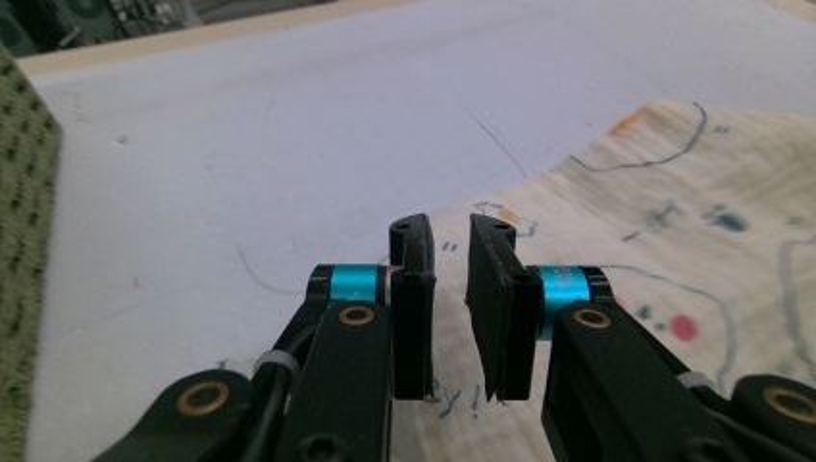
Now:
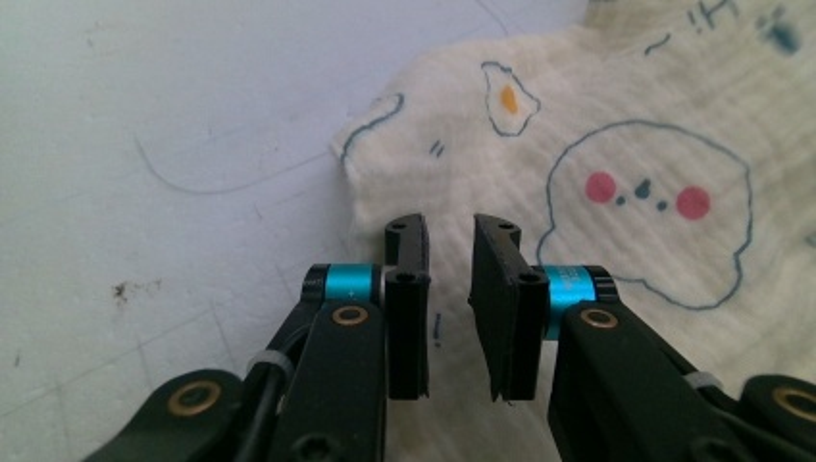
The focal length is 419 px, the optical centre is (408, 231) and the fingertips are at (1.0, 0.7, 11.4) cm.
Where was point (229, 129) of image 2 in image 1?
[309, 243]
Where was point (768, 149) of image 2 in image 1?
[737, 291]
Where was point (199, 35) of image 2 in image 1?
[289, 165]
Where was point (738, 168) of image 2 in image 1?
[713, 304]
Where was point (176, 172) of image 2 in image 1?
[267, 273]
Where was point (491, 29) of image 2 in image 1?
[513, 172]
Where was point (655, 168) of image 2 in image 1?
[651, 298]
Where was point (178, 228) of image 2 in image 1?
[267, 318]
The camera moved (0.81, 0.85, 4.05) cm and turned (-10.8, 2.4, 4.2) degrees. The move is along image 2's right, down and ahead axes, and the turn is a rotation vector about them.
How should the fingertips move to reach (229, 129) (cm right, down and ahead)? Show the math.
Match in image 1: (309, 243)
Lens distortion: small
With the camera's turn undone = (309, 243) rotated by (10.8, -2.4, -4.2) degrees = (287, 171)
Parallax in x = 287 - 229 = 58 px
Pixels from centre = 287 - 408 = -121 px
Depth = (focal length * move right - pixels from centre * move ahead) / parallax = (419 * 0.81 - (-121) * 4.05) / 58 = (339.39 - (-490.05)) / 58 = 829.44 / 58 = 14.3 cm
Right of the camera = (x - centre x) * depth / focal length = (229 - 408) * 14.3 / 419 = -6.1 cm
Down from the camera = (y - centre y) * depth / focal length = (129 - 231) * 14.3 / 419 = -3.5 cm
Offset = (right, down, depth) - fingertips = (-6.1, -3.5, 14.3) - (1.0, 0.7, 11.4) = (-7.1, -4.2, 2.9) cm
Is that point where the fingertips would close? no
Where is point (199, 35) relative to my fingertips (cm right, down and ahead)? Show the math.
Match in image 1: (289, 165)
Lens distortion: small
With the camera's turn undone = (289, 165) rotated by (10.8, -2.4, -4.2) degrees = (256, 89)
Parallax in x = 256 - 199 = 57 px
Pixels from centre = 256 - 408 = -152 px
Depth = (focal length * move right - pixels from centre * move ahead) / parallax = (419 * 0.81 - (-152) * 4.05) / 57 = (339.39 - (-615.6)) / 57 = 954.99 / 57 = 16.8 cm
Right of the camera = (x - centre x) * depth / focal length = (199 - 408) * 16.8 / 419 = -8.4 cm
Down from the camera = (y - centre y) * depth / focal length = (35 - 231) * 16.8 / 419 = -7.9 cm
Offset = (right, down, depth) - fingertips = (-8.4, -7.9, 16.8) - (1.0, 0.7, 11.4) = (-9.4, -8.6, 5.4) cm
Is that point where the fingertips would close? no
